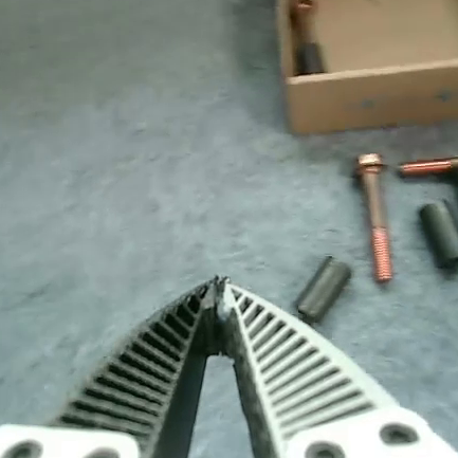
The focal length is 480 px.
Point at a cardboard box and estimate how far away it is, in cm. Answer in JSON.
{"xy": [427, 46], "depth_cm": 32.3}
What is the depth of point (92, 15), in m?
0.381
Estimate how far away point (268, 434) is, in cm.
8.2
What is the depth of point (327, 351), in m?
0.096
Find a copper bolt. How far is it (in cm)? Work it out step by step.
Pixel: (370, 165)
Edges: (369, 153), (380, 281)
Span in the image = √((380 − 369)² + (281 − 153)²) = 128 px
True span ≈ 7.5 cm
Distance from the camera = focal length × true span / span in the image = 480 × 7.5 / 128 = 28.1 cm
